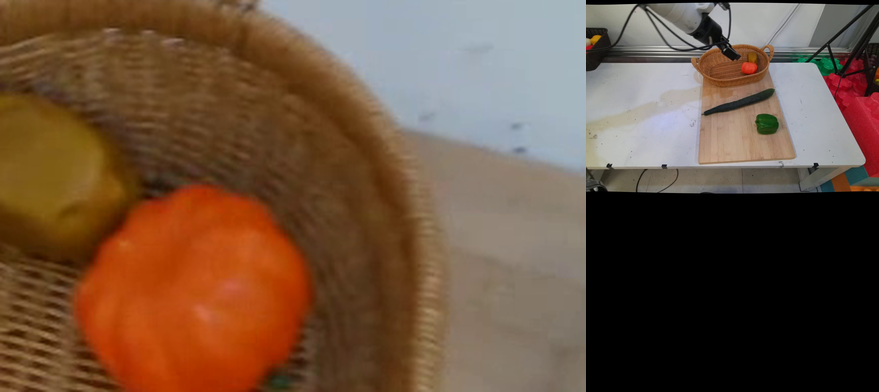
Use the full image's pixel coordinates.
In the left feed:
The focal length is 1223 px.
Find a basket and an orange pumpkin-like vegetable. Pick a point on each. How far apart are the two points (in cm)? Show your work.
Basket: pixel (414, 299), depth ~ 38.5 cm
Orange pumpkin-like vegetable: pixel (193, 299), depth ~ 39.9 cm
Offset across the image ~ 6.9 cm
Depth offset = 39.9 - 38.5 = 1.4 cm
Straight-line distance = sqrt(offset across the image**2 + depth offset**2) = sqrt(6.9**2 + 1.4**2) = 7.0 cm
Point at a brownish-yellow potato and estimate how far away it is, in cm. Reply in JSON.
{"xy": [23, 171], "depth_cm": 43.9}
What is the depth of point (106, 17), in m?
0.462
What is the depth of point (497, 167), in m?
0.482
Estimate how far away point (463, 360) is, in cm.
45.1
